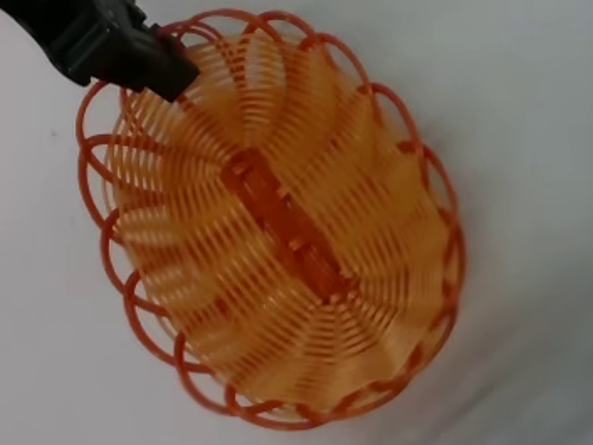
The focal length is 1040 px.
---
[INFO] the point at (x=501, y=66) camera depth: 35.9 cm
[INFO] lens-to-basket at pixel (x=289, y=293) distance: 33.2 cm
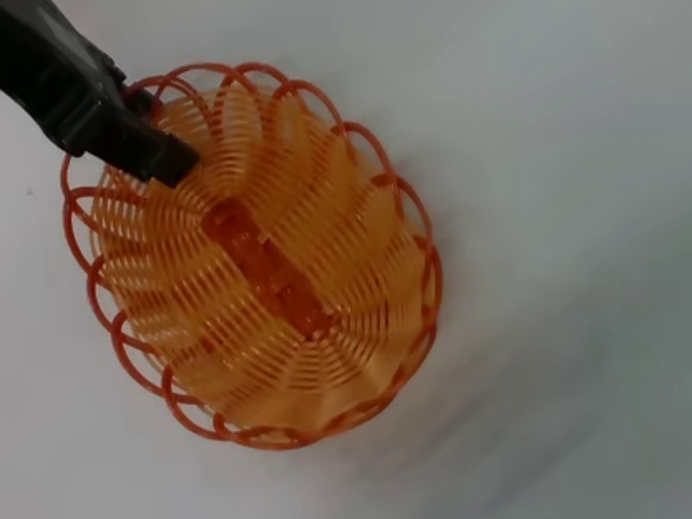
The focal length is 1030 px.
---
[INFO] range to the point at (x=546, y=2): 37.2 cm
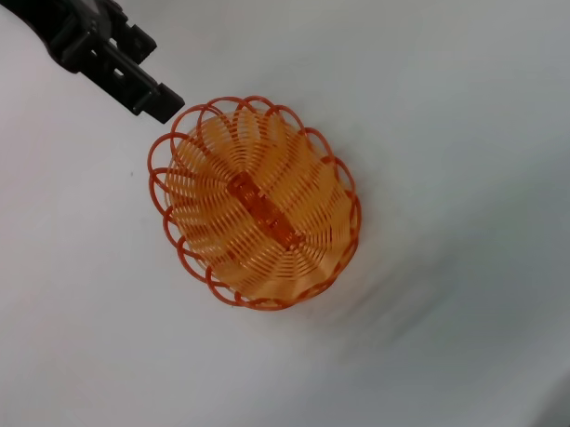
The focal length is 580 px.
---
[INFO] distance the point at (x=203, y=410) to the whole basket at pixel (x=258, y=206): 13.4 cm
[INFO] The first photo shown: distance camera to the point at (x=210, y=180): 33.8 cm
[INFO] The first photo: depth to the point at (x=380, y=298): 33.2 cm
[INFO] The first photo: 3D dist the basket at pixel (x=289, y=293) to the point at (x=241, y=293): 1.6 cm
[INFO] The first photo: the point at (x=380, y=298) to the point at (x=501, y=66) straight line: 9.4 cm
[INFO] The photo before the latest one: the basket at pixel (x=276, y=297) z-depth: 33.5 cm
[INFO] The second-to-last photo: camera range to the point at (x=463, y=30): 37.4 cm
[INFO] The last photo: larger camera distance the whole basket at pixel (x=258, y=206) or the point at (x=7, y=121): the point at (x=7, y=121)
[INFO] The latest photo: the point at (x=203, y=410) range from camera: 36.2 cm
